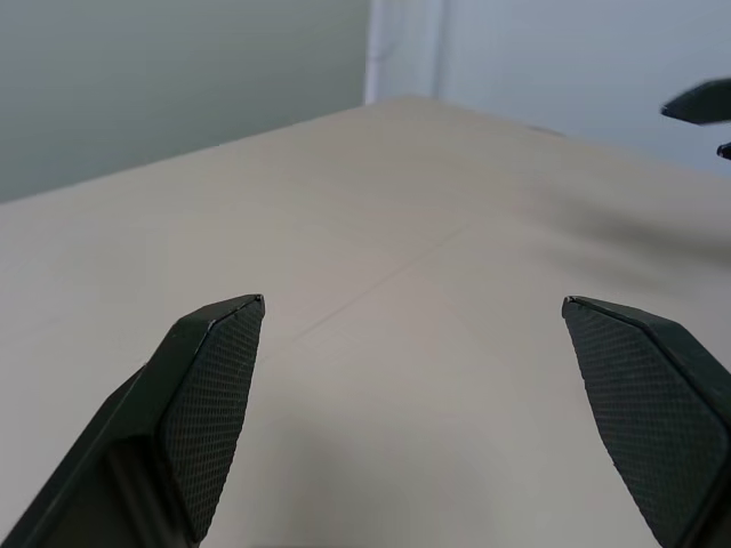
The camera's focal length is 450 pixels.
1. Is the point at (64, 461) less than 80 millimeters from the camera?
yes
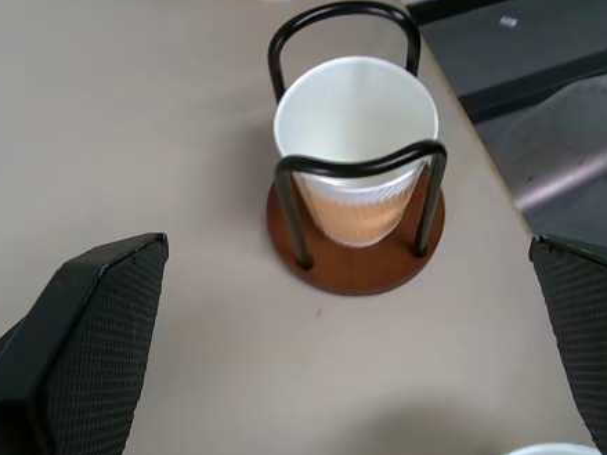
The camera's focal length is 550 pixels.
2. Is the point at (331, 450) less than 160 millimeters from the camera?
no
